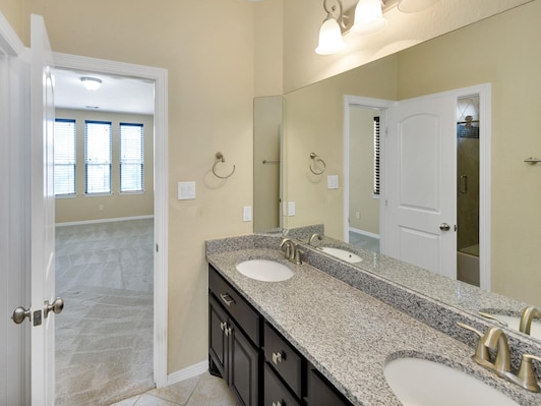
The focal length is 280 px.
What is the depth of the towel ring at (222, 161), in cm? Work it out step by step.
Edge pixels: (214, 155), (234, 174)
True span ~ 19.2 cm
Span in the image = sqrt((234 - 214)**2 + (174 - 155)**2) = 28 px
Depth = focal length * true span / span in the image = 280 * 19.2 / 28 = 192.0 cm
